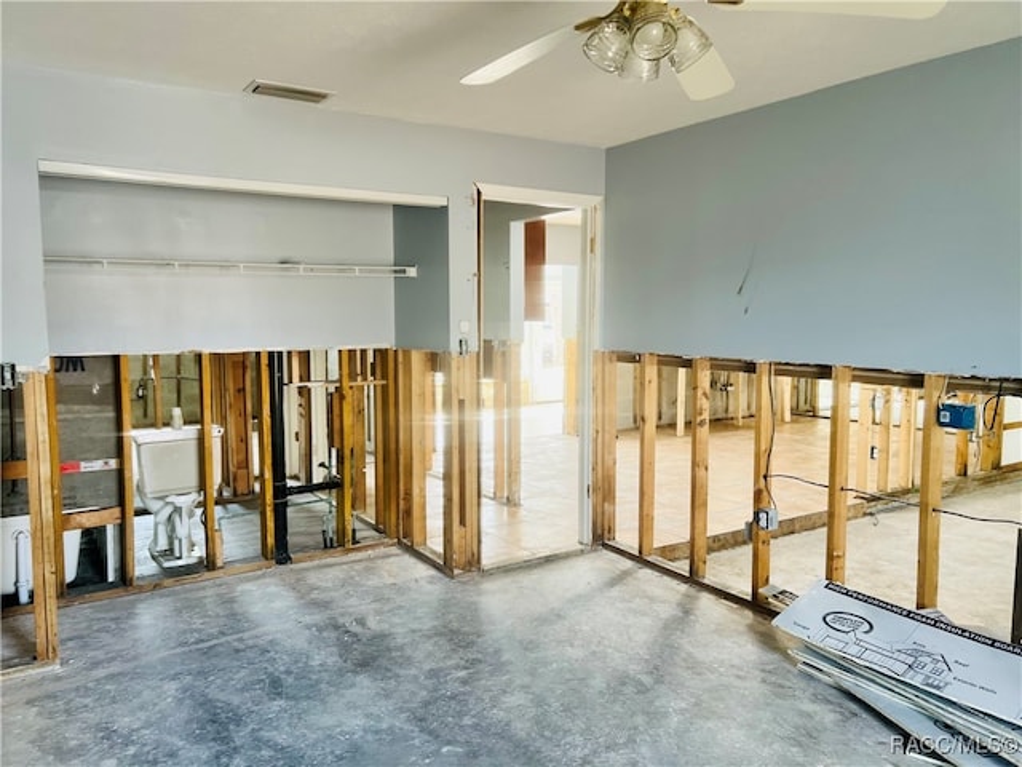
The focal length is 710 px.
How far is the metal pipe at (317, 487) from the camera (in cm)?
471.9
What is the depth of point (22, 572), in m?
3.713
